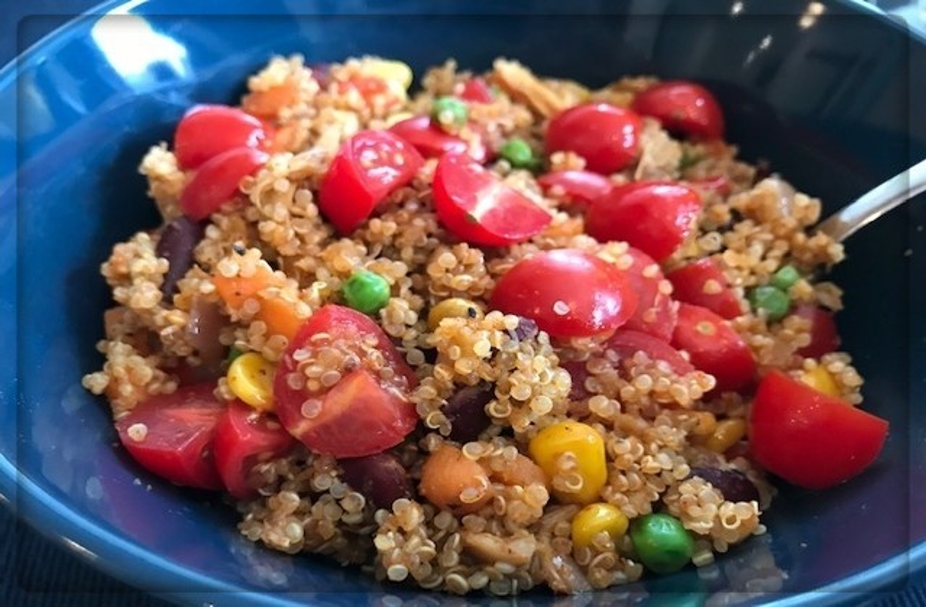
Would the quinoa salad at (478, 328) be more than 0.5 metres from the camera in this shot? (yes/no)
no
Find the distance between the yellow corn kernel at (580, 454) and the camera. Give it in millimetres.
229 millimetres
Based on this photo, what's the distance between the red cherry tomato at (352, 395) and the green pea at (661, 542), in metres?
0.048 metres
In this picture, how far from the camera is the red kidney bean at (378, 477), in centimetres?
22.7 centimetres
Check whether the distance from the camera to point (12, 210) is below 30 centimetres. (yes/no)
yes
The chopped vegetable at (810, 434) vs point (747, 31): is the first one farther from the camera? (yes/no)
no
